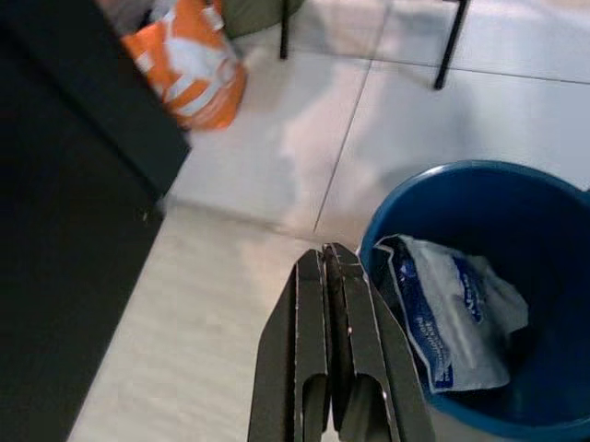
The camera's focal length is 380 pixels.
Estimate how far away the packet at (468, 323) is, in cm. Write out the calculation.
Physical span ≈ 18.3 cm
Endpoints: (441, 245), (491, 388)
Span in the image = sqrt((491 - 441)^2 + (388 - 245)^2) = 151 px
Distance = focal length * physical span / span in the image = 380 * 18.3 / 151 = 46.1 cm
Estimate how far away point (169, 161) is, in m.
0.832
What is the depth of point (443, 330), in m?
0.420
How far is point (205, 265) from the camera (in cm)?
77.4
